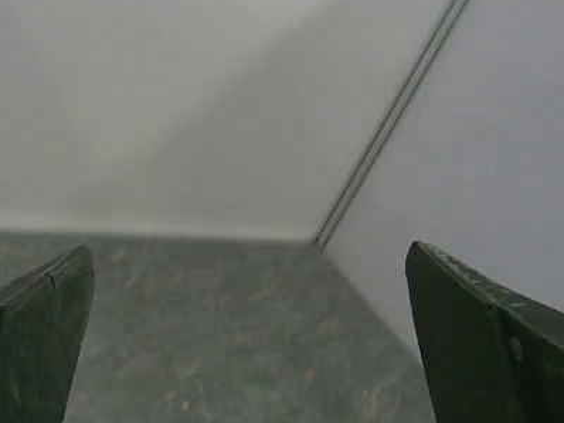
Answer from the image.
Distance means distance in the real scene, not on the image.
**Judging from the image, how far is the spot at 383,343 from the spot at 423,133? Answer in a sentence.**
The distance of the spot at 383,343 from the spot at 423,133 is about 417mm.

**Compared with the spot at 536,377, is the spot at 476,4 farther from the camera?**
Yes

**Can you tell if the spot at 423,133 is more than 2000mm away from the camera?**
No

